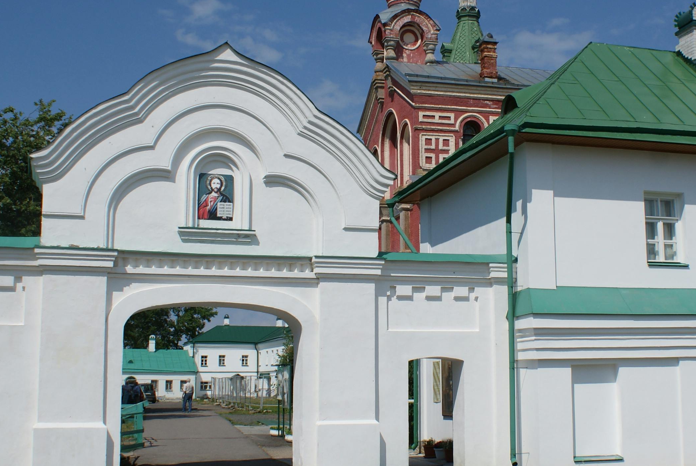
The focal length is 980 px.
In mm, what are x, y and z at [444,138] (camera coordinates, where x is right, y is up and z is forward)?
(2878, 2825, 28797)

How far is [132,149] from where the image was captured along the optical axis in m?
14.4

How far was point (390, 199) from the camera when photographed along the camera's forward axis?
21570 millimetres

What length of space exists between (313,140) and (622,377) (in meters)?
5.99

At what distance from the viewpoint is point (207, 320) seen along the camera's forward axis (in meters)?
67.9

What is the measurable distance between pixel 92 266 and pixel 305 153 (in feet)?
11.6

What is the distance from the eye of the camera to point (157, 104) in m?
14.6

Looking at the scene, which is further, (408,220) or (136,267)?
(408,220)

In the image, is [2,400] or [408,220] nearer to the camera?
[2,400]

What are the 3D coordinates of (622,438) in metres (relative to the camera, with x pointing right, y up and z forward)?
(4.16, -3.12, 14.61)

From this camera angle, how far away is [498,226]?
1638cm

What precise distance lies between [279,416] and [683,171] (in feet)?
45.3

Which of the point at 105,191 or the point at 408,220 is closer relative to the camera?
the point at 105,191

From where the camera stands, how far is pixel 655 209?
1598cm

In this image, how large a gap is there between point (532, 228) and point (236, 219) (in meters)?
4.55

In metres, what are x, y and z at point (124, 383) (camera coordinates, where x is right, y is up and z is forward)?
(-6.42, -4.34, 29.17)

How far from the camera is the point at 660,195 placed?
1593 centimetres

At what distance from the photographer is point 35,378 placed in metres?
13.6

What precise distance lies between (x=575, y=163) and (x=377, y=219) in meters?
3.32

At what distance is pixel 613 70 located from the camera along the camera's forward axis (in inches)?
694

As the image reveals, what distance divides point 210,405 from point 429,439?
121ft
